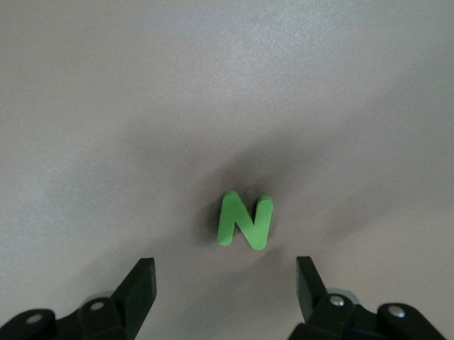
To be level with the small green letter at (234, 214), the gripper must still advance 11 mm.
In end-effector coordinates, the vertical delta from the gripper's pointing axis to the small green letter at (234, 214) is 26 mm up.
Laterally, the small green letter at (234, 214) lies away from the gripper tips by 4 mm right.
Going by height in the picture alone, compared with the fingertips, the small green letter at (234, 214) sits higher.
